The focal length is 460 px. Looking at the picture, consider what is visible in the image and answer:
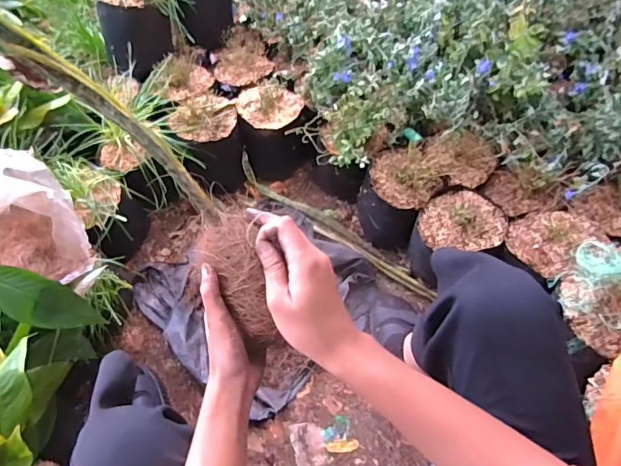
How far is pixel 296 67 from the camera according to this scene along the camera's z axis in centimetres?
111.6

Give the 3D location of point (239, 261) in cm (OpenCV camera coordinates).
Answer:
(-6.2, 2.5, 39.5)

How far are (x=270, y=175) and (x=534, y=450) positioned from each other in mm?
900

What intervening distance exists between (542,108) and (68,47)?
3.411 ft

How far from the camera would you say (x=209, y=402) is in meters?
0.39

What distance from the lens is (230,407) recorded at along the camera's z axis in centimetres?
39.1

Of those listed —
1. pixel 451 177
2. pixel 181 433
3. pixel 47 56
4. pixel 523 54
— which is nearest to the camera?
pixel 47 56

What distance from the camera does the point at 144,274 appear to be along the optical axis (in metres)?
0.97

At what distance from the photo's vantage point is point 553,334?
1.425ft

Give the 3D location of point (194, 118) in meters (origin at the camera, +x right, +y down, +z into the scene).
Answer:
(-0.250, -0.244, 0.970)

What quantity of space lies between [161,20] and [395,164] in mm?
651

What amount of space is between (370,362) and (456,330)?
0.462ft

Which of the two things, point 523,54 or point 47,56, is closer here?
point 47,56

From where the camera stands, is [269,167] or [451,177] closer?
[451,177]

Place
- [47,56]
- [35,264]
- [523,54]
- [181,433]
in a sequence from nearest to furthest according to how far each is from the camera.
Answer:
[47,56], [181,433], [35,264], [523,54]

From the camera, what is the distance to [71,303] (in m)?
0.65

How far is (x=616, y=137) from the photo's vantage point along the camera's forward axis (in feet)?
2.73

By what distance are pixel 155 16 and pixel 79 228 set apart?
628mm

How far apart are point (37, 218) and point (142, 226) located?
0.23 m

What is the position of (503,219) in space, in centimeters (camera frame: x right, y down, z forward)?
(34.4, -2.4, 86.5)

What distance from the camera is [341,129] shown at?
92.1 centimetres

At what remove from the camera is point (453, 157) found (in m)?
0.94

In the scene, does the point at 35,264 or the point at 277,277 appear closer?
the point at 277,277
